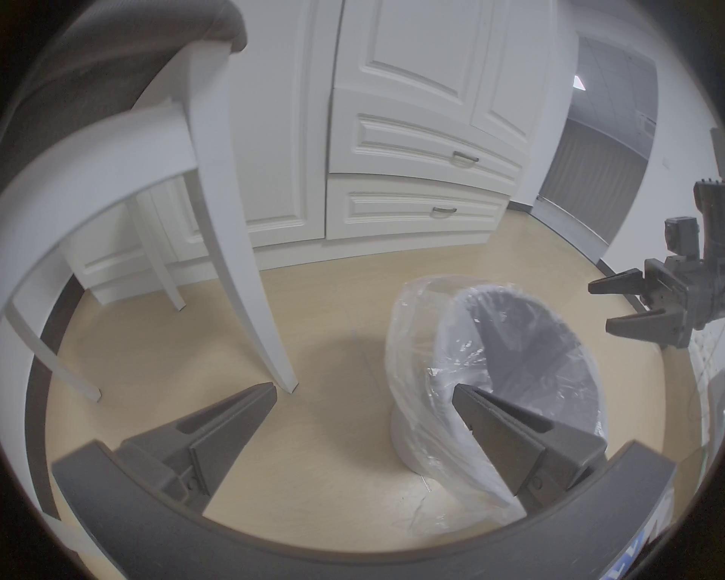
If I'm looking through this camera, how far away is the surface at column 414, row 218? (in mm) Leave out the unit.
588
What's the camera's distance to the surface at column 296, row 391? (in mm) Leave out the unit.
318
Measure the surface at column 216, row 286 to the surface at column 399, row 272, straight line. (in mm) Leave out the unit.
538
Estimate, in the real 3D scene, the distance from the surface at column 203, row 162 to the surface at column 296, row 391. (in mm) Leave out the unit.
350
